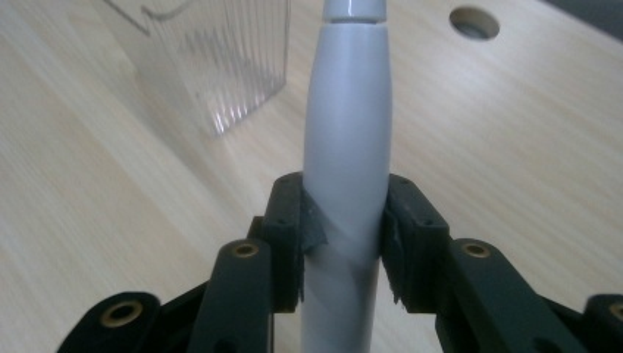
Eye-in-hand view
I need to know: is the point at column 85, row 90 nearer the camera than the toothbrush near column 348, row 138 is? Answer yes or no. no
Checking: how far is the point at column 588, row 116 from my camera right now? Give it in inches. about 11 in
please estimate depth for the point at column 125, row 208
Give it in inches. about 8 in
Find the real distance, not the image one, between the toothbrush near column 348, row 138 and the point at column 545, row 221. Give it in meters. about 0.22 m
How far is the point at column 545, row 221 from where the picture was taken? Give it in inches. about 9 in
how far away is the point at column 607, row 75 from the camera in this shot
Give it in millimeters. about 291 mm
